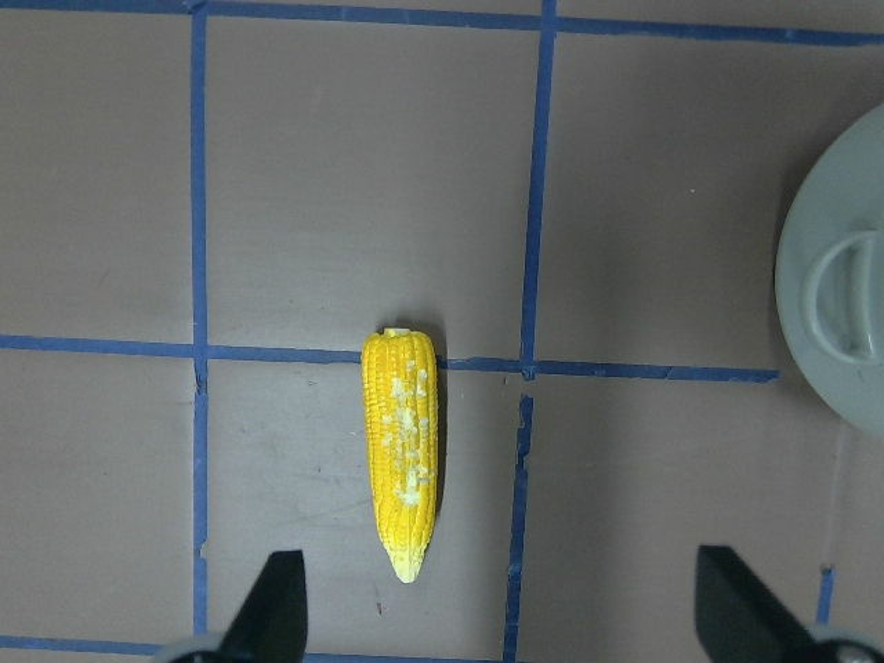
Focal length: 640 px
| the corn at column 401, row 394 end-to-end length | 18.1 centimeters |
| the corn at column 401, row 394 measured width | 4.7 centimeters |
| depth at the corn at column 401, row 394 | 42.0 centimeters |
